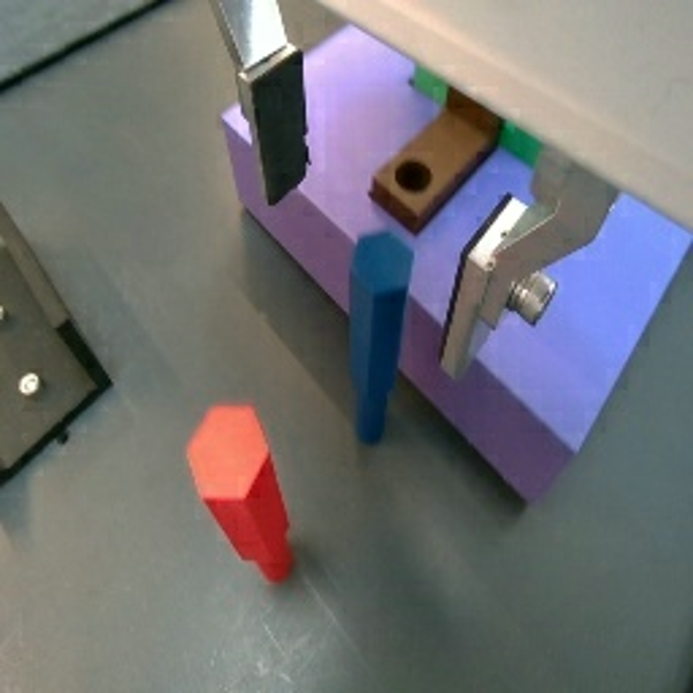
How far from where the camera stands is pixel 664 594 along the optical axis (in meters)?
0.190

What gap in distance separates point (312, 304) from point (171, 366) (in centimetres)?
8.7

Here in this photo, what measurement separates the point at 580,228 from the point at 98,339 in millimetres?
255

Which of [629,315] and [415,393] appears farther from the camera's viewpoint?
[415,393]

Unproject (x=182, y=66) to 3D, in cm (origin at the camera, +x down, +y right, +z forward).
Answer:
(-18.7, -13.9, 37.2)

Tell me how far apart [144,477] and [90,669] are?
0.213 feet

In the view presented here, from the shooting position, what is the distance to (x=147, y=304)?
26.2 centimetres

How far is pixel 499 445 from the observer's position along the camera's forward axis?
0.197m

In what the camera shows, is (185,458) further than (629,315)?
Yes

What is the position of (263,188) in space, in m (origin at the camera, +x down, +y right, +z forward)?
(-0.049, -0.031, 0.175)

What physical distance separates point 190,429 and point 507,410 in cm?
15.9

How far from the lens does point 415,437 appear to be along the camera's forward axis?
224mm

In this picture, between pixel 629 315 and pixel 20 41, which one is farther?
pixel 20 41

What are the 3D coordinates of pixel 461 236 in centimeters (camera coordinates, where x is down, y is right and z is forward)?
(-4.1, 6.1, 20.9)

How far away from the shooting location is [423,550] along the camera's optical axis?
0.199m

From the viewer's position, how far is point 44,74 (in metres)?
0.370

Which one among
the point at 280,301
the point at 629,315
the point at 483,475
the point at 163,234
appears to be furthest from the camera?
the point at 163,234

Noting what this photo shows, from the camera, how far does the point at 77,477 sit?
0.216 meters

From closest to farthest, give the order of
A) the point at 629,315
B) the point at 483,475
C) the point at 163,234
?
the point at 629,315 → the point at 483,475 → the point at 163,234

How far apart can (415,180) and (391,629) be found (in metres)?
0.167

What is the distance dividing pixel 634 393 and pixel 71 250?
355 millimetres

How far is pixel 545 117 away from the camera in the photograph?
64 millimetres

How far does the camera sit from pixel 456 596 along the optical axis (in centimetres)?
19.1
